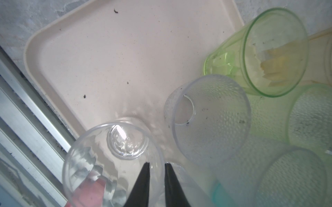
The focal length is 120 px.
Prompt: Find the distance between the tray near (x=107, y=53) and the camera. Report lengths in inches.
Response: 5.9in.

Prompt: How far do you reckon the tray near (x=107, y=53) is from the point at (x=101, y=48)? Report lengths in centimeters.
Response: Roughly 0.8cm.

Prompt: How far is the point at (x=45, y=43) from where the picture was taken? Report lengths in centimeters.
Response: It's about 13.6cm away.

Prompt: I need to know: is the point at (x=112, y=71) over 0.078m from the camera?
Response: Yes

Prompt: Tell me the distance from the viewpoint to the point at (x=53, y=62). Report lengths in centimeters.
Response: The depth is 14.0cm.

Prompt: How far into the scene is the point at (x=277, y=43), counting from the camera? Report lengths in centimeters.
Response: I'd say 10.7cm.

